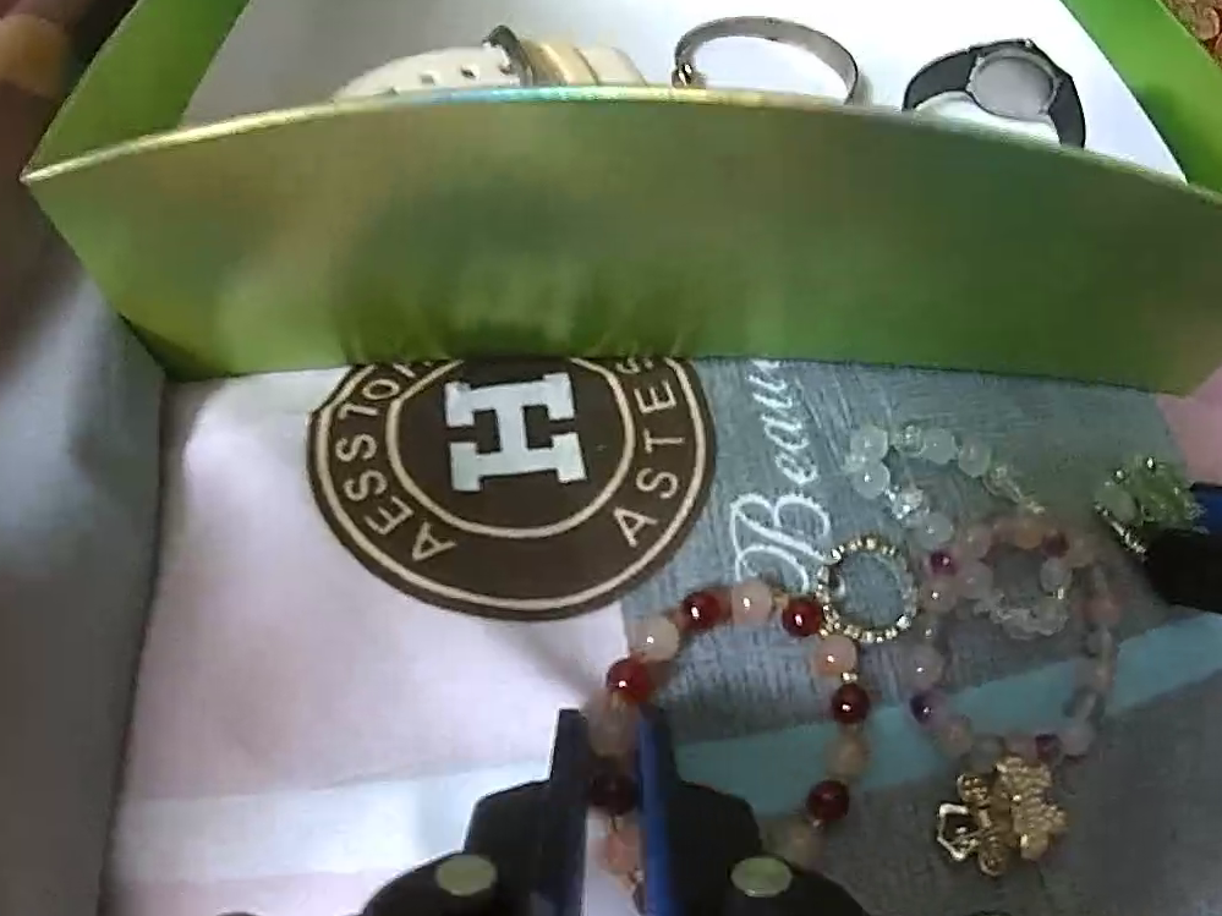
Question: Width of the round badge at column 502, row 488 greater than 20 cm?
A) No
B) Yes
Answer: A)

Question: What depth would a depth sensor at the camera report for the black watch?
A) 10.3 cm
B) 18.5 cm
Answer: B)

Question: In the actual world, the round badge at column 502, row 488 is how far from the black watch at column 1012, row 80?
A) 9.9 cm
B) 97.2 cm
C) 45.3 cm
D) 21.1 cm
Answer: D)

